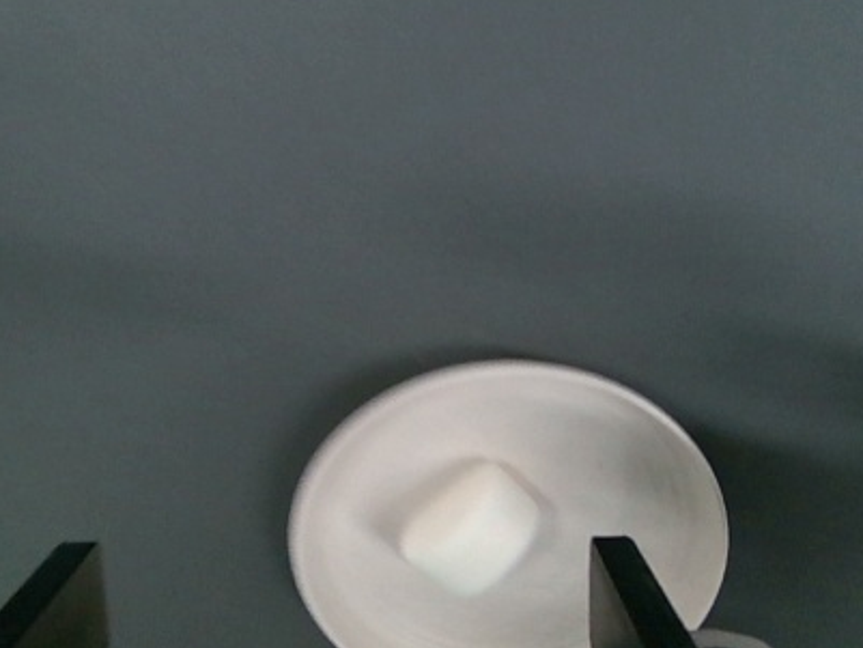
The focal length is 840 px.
- Is the plate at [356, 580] still farther away than 10 cm along the line the tool tip is pointing? (yes/no)
- yes
- Should you shift left or right to be lined up with the bun? Answer in a sentence.
- It's right for the bun.
- Would the gripper still be short of the bun after advancing 10 cm in the direction it points? (yes/no)
- yes
